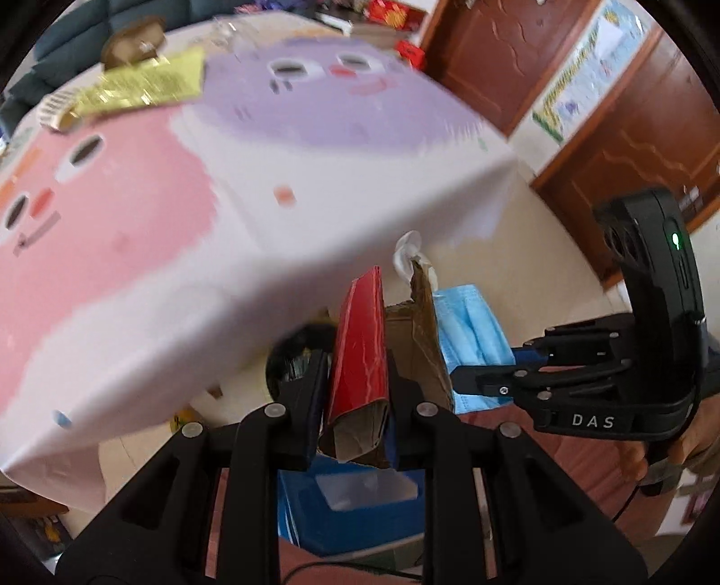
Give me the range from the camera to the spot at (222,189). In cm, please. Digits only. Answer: 15.7
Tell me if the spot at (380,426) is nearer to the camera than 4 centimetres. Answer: no
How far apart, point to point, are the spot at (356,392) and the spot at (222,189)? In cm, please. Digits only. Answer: 14.8
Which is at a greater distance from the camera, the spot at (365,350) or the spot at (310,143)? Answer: spot at (310,143)
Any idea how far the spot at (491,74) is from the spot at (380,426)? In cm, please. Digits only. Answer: 247.1
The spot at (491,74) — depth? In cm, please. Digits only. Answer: 150.8
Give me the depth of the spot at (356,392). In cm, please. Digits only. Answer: 8.3
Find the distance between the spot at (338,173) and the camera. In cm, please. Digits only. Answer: 18.4
